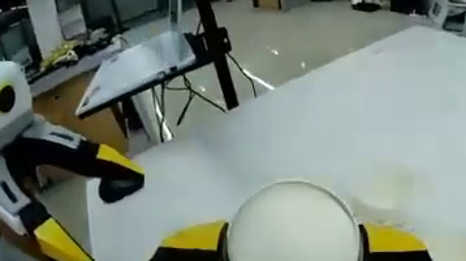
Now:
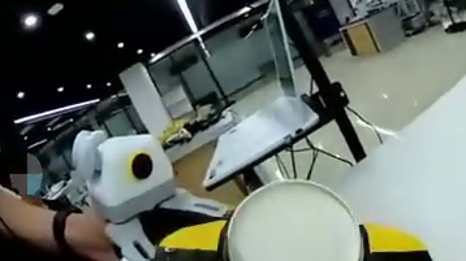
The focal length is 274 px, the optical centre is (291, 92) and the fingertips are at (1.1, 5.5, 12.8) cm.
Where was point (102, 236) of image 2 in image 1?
out of view
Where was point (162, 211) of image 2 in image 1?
[21, 141]
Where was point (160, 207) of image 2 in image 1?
[20, 137]
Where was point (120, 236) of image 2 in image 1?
out of view
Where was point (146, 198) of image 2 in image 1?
[9, 130]
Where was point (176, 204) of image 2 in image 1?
[34, 133]
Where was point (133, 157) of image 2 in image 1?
out of view
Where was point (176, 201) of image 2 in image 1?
[34, 130]
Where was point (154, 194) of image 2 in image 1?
[15, 125]
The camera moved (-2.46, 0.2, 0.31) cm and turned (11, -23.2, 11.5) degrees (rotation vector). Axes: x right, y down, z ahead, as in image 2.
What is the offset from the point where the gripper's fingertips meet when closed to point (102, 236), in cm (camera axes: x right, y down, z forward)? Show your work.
In image 1: out of view, so can't triangulate
Depth ≈ 19.5 cm
Right of the camera ≈ -18.8 cm
Down from the camera ≈ 14.4 cm
Offset = (right, down, depth) - fingertips = (-18.8, 14.4, 19.5) - (1.1, 5.5, 12.8) = (-19.9, 8.9, 6.7) cm
Would the fingertips close on that exact spot? no
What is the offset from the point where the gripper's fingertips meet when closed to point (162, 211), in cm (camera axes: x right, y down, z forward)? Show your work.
In image 1: (21, 141)
Lens distortion: too large to triangulate
Depth ≈ 21.6 cm
Right of the camera ≈ -12.0 cm
Down from the camera ≈ 11.0 cm
Offset = (right, down, depth) - fingertips = (-12.0, 11.0, 21.6) - (1.1, 5.5, 12.8) = (-13.1, 5.5, 8.8) cm
Would the fingertips close on that exact spot? no
